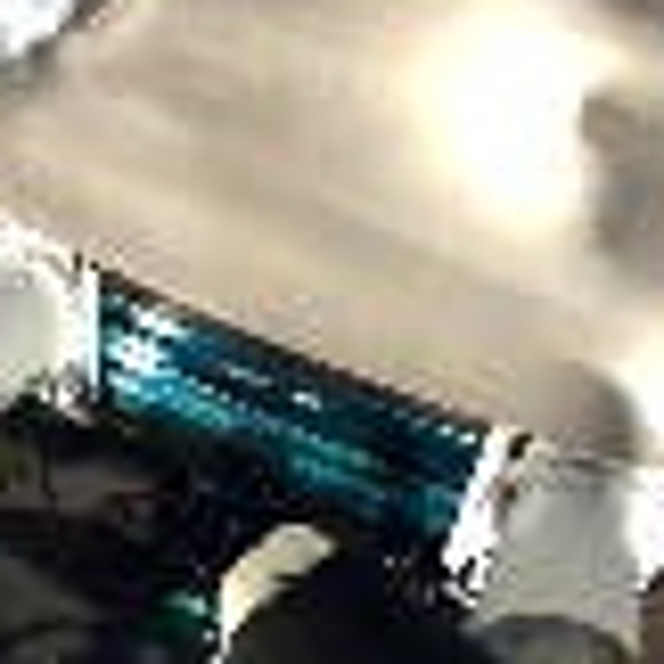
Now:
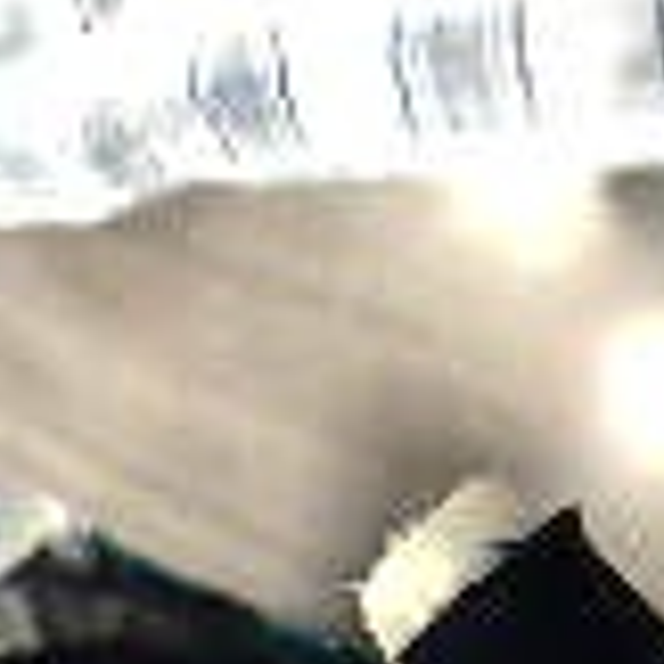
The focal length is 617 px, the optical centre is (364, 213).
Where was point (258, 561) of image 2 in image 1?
[382, 290]
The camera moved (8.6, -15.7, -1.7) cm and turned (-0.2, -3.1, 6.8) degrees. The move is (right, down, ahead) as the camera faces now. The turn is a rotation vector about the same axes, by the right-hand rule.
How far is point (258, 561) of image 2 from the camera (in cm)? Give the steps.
Match in image 1: (382, 290)
Lens distortion: too large to triangulate
Depth ≈ 30.8 cm
